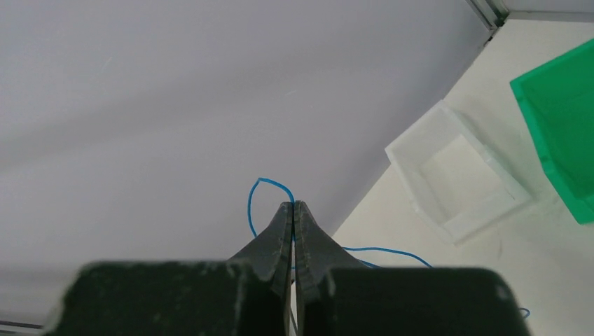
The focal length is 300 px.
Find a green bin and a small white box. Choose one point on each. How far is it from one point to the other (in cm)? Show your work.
Green bin: pixel (553, 90), depth ≈ 36.4 cm
Small white box: pixel (464, 192), depth ≈ 43.4 cm
Difference in the image plane ≈ 14.9 cm
Depth difference = 43.4 - 36.4 = 7.0 cm
Straight-line distance = √(difference in the image plane² + depth difference²) = √(14.9² + 7.0²) = 16.5 cm
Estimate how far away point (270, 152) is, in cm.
58.6
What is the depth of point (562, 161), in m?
0.328
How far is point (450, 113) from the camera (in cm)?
43.5
